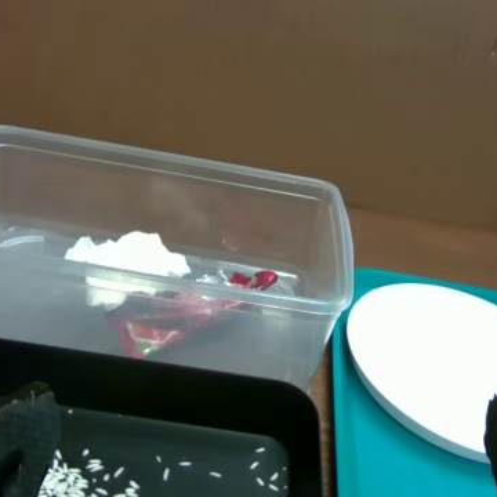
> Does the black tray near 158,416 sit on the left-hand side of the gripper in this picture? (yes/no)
yes
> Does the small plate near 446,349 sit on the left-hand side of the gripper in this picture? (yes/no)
no
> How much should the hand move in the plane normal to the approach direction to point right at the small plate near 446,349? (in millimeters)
145mm to the right, 169mm down
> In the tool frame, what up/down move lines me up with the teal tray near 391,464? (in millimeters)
171mm down
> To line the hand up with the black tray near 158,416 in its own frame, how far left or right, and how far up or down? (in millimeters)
72mm to the left, 142mm down
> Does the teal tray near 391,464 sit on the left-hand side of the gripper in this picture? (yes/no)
no
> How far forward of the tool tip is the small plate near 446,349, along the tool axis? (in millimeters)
about 230mm
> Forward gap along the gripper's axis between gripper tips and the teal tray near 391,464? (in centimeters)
about 12.1cm
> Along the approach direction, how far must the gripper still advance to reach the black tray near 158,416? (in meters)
about 0.132m
